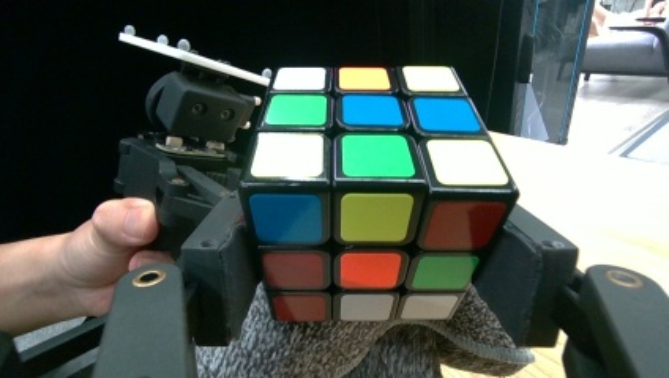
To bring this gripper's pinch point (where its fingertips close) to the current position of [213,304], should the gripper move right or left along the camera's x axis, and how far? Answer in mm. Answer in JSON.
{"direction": "left", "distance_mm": 32}

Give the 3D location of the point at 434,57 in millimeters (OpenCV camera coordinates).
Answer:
(429, -558, 1452)

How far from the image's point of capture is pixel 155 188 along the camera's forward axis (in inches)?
6.37

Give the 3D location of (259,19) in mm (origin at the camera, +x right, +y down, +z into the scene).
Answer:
(-225, -516, 1041)

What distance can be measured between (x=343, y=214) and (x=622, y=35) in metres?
3.346

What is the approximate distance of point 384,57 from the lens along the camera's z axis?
1.491 m

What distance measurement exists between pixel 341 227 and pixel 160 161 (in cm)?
12.5

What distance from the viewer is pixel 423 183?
0.068 metres

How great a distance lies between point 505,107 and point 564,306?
5.025 ft

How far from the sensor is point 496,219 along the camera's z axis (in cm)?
7.4

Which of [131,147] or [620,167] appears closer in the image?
[131,147]

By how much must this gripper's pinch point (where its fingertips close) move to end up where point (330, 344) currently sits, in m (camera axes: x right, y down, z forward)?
(-0.010, 0.050, 0.011)

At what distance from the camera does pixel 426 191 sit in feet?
0.225

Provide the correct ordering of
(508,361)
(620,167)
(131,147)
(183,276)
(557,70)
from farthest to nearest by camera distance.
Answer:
1. (557,70)
2. (620,167)
3. (131,147)
4. (508,361)
5. (183,276)

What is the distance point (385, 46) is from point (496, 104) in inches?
20.46

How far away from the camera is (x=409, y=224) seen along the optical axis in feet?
0.243

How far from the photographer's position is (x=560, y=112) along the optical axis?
1812 mm

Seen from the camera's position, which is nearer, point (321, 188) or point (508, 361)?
point (321, 188)

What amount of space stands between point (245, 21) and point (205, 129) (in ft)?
3.107

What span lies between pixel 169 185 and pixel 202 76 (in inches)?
3.00

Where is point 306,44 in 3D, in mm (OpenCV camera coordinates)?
(-93, -501, 1190)

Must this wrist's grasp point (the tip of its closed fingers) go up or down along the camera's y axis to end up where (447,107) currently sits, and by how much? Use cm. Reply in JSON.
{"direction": "up", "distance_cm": 2.7}

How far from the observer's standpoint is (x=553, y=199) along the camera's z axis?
38.3 centimetres

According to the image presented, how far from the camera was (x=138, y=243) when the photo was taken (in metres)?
0.161

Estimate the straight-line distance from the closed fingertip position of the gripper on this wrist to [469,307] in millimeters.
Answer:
62

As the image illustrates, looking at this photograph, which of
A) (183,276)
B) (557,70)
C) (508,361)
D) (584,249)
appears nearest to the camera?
(183,276)

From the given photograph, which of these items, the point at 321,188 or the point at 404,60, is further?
the point at 404,60
